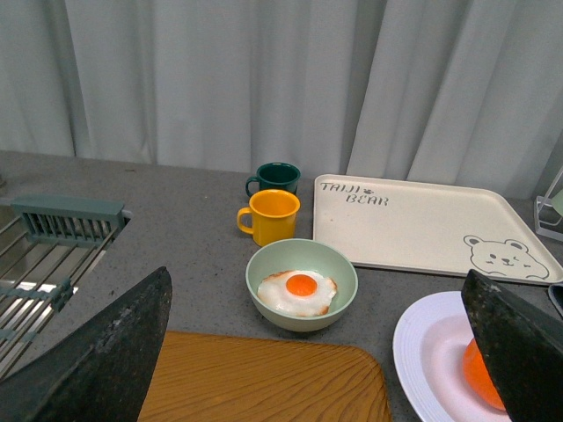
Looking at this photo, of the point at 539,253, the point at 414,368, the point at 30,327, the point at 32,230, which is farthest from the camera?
the point at 32,230

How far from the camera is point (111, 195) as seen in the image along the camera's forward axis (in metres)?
0.665

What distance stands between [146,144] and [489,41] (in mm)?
674

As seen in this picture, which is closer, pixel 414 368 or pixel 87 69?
pixel 414 368

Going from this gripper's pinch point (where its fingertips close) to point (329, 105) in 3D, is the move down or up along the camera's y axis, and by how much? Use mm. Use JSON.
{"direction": "up", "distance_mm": 226}

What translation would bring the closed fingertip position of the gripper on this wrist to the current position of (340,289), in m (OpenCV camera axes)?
(0.065, 0.074, 0.341)

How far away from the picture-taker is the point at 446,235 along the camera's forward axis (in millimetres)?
604

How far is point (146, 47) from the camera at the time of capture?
0.648 m

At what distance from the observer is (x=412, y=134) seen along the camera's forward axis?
68.4cm

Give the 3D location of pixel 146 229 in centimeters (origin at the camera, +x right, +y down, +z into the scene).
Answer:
(-22.2, 2.1, 58.0)

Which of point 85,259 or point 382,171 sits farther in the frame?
point 382,171

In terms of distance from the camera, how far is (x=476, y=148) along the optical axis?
68.5 centimetres

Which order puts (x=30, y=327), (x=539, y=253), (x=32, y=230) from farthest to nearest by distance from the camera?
1. (x=32, y=230)
2. (x=539, y=253)
3. (x=30, y=327)

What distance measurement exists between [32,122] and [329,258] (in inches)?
27.94

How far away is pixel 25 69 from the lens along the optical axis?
678mm

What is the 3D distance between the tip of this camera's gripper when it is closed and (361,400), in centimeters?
29.9

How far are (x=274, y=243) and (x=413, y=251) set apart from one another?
24.0 cm

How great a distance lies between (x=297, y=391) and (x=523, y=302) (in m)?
0.307

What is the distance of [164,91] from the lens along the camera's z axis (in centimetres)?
68.2

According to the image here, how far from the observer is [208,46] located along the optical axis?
62.3 centimetres

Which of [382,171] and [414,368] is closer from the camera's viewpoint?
[414,368]

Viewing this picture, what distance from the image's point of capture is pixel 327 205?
2.169 ft

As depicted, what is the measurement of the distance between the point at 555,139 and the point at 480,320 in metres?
0.749

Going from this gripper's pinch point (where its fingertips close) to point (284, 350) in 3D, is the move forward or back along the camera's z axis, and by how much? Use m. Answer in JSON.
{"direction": "forward", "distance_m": 0.283}

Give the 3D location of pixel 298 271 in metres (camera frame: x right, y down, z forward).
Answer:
(0.024, 0.075, 0.479)

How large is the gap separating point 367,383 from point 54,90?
2.563ft

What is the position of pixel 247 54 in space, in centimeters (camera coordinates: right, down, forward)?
(-6.0, -29.1, 62.9)
